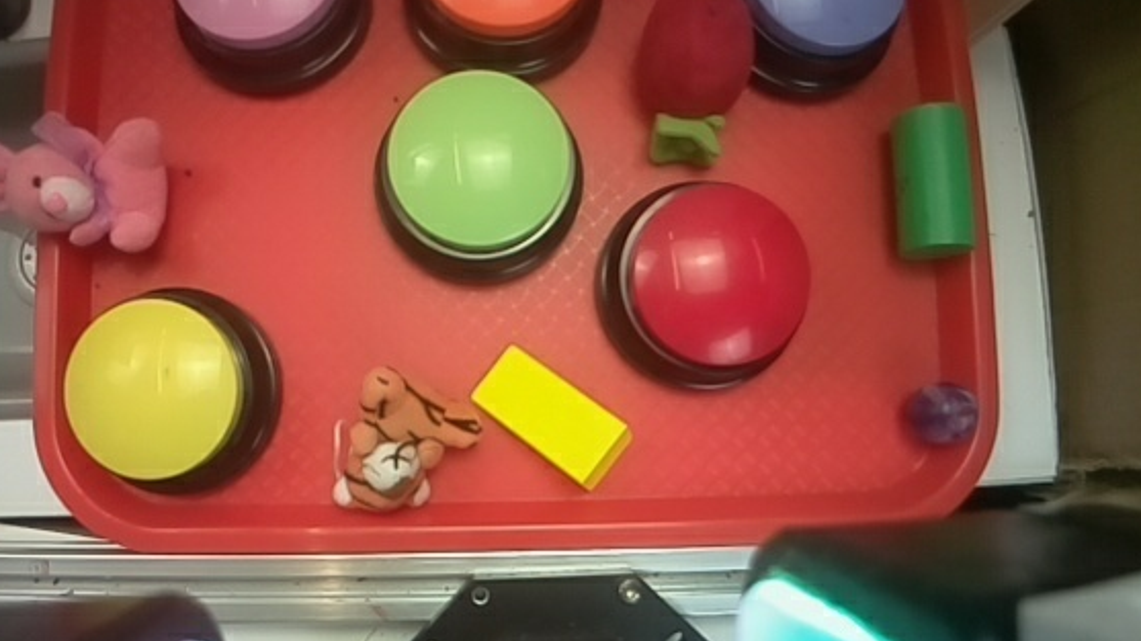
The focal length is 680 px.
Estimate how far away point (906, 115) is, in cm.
28.4
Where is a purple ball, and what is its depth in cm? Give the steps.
Position in the image: (939, 412)
Opposite edges: (904, 414), (978, 414)
Size in the image = 978 - 904 = 74 px
True size ≈ 2.9 cm
Depth = focal length × true size / size in the image = 680 × 2.9 / 74 = 26.6 cm
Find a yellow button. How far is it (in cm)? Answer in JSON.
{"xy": [162, 388], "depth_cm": 25.2}
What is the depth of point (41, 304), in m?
0.271
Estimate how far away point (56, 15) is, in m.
0.279
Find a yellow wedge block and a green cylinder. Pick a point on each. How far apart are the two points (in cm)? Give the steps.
Yellow wedge block: pixel (554, 416), depth ≈ 27.6 cm
Green cylinder: pixel (931, 177), depth ≈ 27.7 cm
Gap across the image ≈ 19.2 cm
Depth gap = 27.7 - 27.6 = 0.1 cm
Total distance = √(gap across the image² + depth gap²) = √(19.2² + 0.1²) = 19.2 cm
